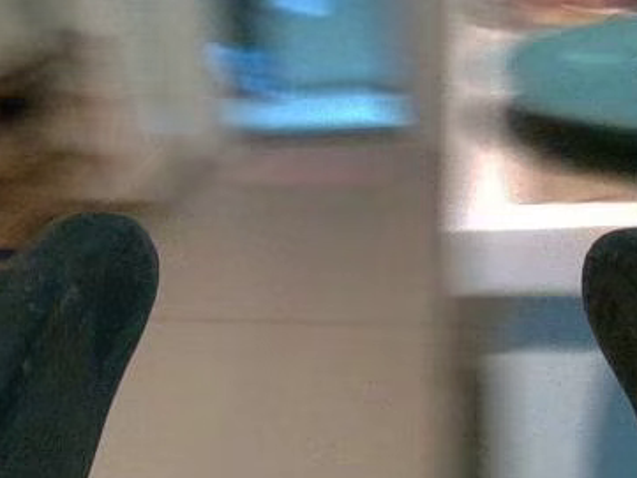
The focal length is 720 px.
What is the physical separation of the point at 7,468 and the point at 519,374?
27.7 cm

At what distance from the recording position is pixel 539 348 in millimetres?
304

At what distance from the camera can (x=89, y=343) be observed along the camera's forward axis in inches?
3.17

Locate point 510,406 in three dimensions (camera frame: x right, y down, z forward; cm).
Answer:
(8.5, 7.3, 32.5)

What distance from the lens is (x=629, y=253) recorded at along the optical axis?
0.096 metres

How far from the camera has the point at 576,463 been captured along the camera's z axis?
0.341 metres

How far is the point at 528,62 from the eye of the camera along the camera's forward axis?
384 millimetres

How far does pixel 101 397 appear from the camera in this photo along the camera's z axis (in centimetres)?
8.7

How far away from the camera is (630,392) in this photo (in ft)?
0.308

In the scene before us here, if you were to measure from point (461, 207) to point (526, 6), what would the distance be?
0.325m

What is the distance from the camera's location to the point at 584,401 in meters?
0.319

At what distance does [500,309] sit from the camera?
0.947 ft

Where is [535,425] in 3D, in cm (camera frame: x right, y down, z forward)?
(9.7, 8.3, 33.1)

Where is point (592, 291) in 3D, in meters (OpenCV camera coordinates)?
(0.039, 0.007, 0.104)
